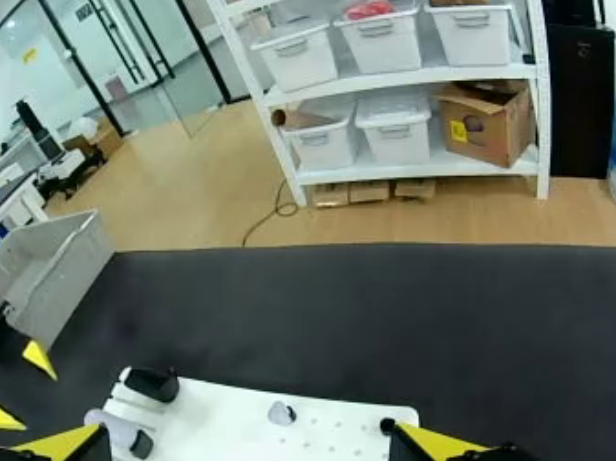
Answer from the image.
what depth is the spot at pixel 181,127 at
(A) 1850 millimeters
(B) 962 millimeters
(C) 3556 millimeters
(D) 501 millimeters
C
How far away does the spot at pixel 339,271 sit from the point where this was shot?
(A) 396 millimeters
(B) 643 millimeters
A
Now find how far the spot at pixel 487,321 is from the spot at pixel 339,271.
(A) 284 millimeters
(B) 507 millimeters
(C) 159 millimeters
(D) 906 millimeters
C
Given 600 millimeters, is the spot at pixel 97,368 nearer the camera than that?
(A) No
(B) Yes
B
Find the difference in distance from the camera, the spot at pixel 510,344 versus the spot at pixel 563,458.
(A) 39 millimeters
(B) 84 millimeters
B
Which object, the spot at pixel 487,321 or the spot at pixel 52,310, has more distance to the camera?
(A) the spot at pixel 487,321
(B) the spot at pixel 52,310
B
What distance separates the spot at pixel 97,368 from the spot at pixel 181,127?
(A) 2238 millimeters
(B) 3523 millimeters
B
